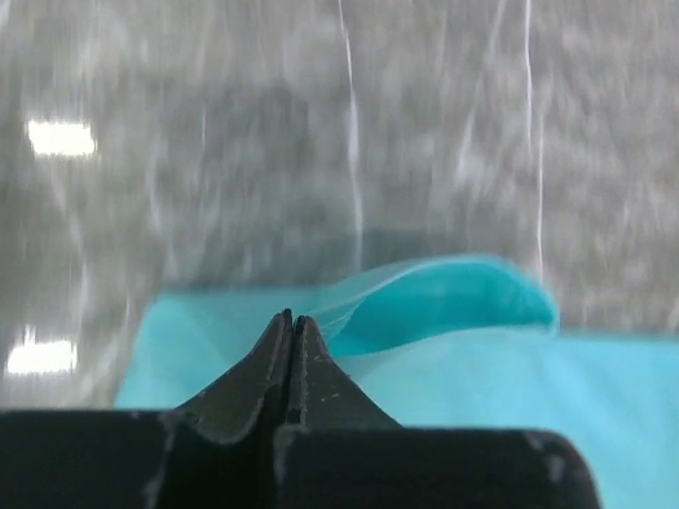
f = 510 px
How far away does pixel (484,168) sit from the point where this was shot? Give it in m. 0.263
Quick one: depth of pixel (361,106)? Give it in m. 0.232
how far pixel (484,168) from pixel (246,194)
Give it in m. 0.123
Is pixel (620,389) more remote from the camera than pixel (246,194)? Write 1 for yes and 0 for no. 1
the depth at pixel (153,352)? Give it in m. 0.221
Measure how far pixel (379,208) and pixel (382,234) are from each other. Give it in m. 0.013
